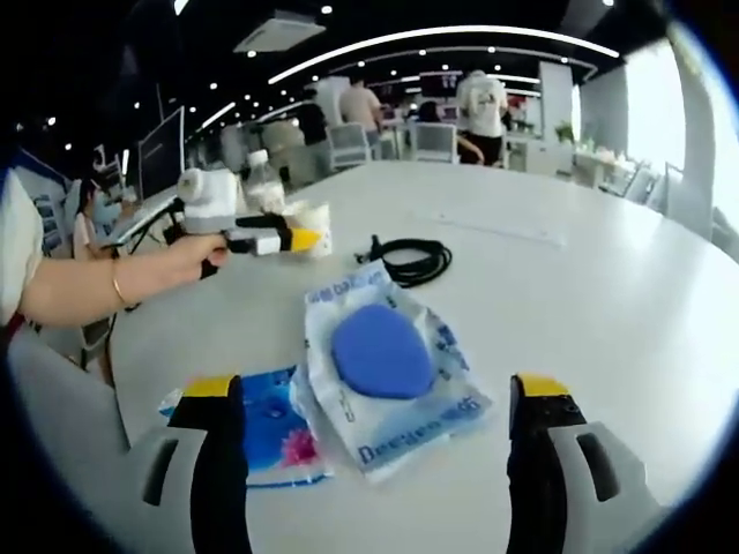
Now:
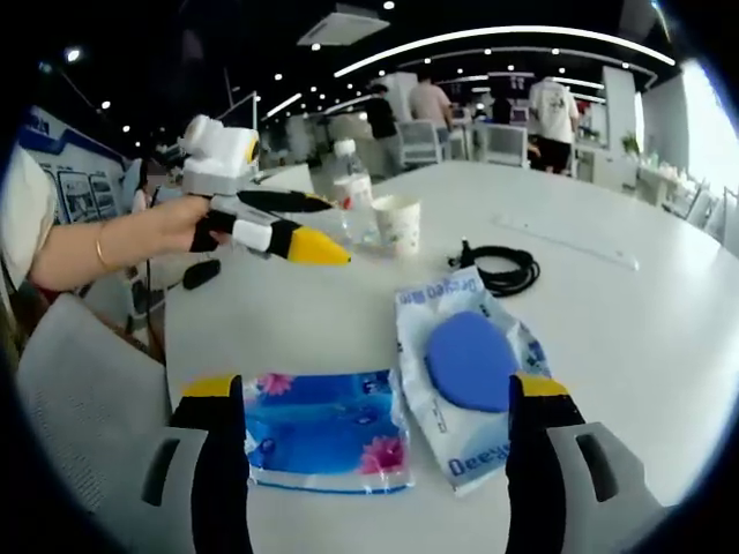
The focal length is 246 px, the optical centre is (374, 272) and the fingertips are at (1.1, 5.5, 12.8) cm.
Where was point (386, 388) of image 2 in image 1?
[294, 383]
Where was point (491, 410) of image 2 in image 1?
[399, 397]
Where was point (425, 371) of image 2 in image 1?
[332, 364]
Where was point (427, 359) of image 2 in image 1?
[334, 353]
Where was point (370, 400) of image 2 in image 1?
[277, 394]
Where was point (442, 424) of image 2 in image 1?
[350, 413]
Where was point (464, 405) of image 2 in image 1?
[371, 394]
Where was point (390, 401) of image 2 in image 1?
[289, 392]
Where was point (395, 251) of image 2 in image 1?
[308, 254]
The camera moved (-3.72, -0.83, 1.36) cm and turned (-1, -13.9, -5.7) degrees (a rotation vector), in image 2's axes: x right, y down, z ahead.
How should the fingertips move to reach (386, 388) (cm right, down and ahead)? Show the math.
In image 1: (294, 383)
Lens distortion: too large to triangulate
Depth by eye: about 17.4 cm
Right of the camera: about 0.9 cm
Down from the camera: about 8.9 cm
Offset = (right, down, depth) - fingertips = (0.9, 8.9, 17.4) - (1.1, 5.5, 12.8) = (-0.2, 3.4, 4.6) cm
Between the fingers? no
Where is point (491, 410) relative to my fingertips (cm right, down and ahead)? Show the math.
In image 1: (399, 397)
Lens distortion: too large to triangulate
Depth by eye: about 14.4 cm
Right of the camera: about 8.5 cm
Down from the camera: about 10.1 cm
Offset = (right, down, depth) - fingertips = (8.5, 10.1, 14.4) - (1.1, 5.5, 12.8) = (7.4, 4.6, 1.6) cm
Between the fingers? no
